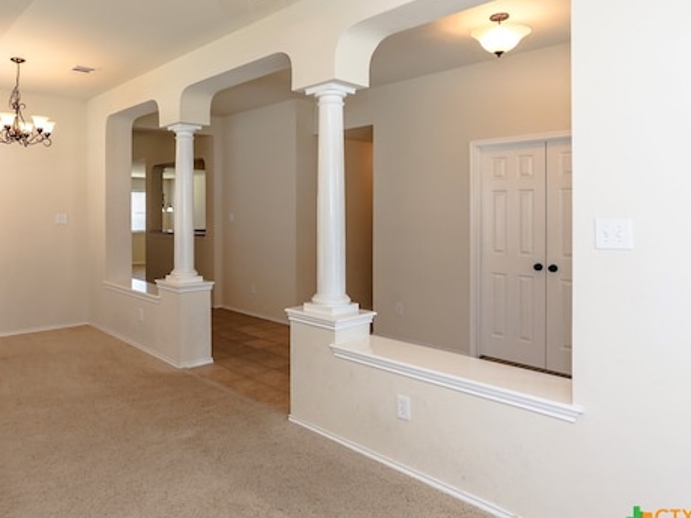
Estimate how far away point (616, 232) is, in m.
1.926
